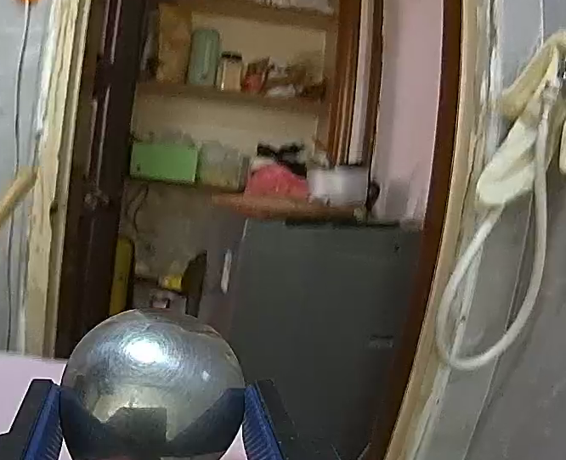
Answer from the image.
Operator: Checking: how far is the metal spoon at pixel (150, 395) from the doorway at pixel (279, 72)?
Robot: The straight-line distance between the metal spoon at pixel (150, 395) and the doorway at pixel (279, 72) is 211 cm.
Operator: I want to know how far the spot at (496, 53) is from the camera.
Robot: The camera sees the spot at (496, 53) at a depth of 85 cm.
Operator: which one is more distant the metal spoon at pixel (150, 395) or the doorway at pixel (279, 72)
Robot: As for the metal spoon at pixel (150, 395) and the doorway at pixel (279, 72), the farther away is the doorway.
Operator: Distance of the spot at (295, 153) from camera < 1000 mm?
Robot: nope
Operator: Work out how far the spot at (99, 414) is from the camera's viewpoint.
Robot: Along the camera's viewing axis, the spot at (99, 414) is 10 cm out.
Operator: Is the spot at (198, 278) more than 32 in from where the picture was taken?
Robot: yep
